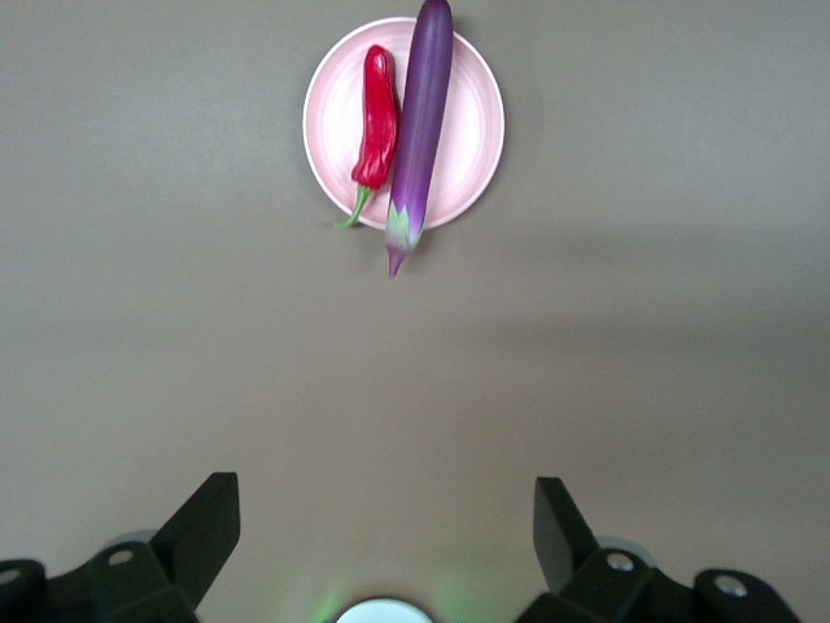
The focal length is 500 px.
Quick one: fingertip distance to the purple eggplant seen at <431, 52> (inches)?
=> about 16.0 inches
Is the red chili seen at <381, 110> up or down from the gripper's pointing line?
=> up
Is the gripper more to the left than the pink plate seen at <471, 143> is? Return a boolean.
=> true
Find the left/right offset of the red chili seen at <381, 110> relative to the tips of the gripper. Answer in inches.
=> 1.0 inches left
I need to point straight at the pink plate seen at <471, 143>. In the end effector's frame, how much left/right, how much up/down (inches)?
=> 2.5 inches right and 8.2 inches up
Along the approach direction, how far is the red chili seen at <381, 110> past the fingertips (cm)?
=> about 33.1 centimetres
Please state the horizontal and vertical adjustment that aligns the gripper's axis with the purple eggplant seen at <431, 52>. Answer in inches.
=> 0.8 inches right and 10.7 inches up
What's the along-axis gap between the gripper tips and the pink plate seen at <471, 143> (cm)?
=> about 37.1 centimetres
